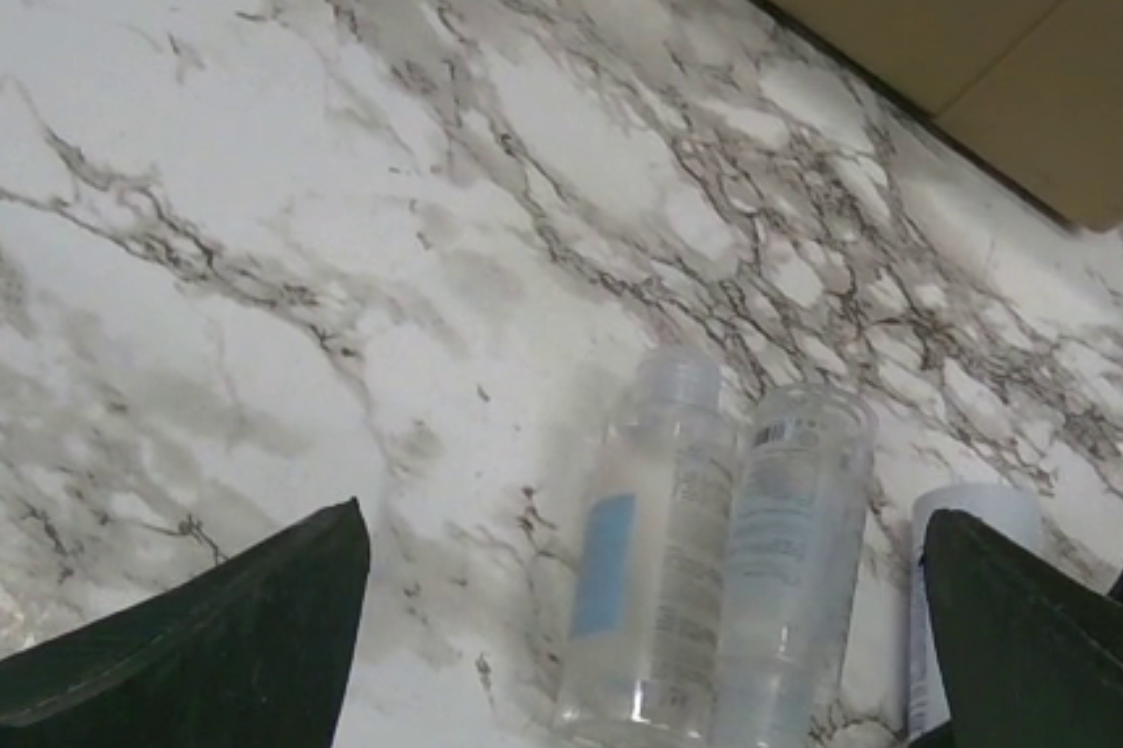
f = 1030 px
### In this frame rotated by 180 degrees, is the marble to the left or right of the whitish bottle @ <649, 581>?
right

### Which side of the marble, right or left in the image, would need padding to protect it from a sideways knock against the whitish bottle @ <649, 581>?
right

